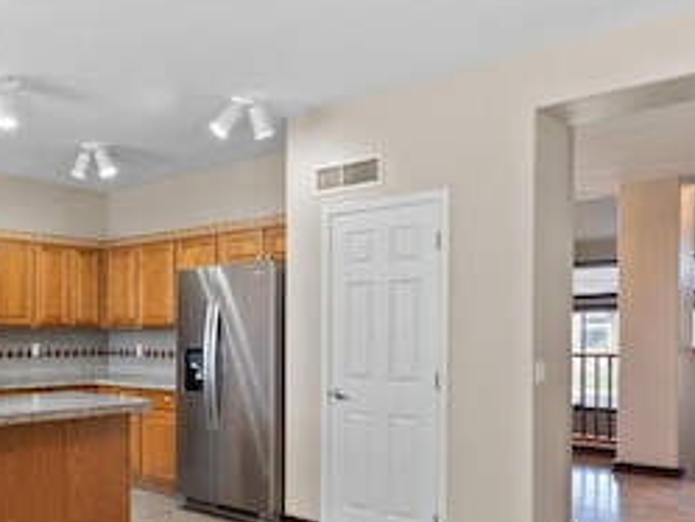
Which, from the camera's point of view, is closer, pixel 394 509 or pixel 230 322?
pixel 394 509

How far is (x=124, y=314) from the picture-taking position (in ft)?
21.9

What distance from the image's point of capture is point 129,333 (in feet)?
23.0

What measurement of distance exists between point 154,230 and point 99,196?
836 mm

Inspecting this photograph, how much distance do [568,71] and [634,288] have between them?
13.4 feet

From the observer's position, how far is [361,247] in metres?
4.71

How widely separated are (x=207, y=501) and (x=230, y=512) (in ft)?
0.60

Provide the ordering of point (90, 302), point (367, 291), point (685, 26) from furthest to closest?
point (90, 302)
point (367, 291)
point (685, 26)

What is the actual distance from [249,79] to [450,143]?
118 centimetres

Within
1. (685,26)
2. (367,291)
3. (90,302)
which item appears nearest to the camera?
(685,26)

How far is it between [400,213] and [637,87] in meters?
1.30

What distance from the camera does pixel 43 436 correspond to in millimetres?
3721

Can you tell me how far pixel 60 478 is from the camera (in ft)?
12.4

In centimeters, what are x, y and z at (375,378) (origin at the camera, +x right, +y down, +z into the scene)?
(13, 72, 458)

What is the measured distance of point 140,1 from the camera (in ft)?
10.6

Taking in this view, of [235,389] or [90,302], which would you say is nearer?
[235,389]

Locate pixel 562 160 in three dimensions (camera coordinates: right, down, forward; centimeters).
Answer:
(111, -52, 451)

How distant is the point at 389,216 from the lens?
460cm

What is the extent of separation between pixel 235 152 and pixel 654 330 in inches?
167

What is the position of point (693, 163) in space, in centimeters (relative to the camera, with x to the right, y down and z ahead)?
(263, -73, 678)

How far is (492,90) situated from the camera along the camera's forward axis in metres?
4.33

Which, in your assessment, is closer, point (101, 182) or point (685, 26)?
point (685, 26)

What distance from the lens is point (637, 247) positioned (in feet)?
25.3
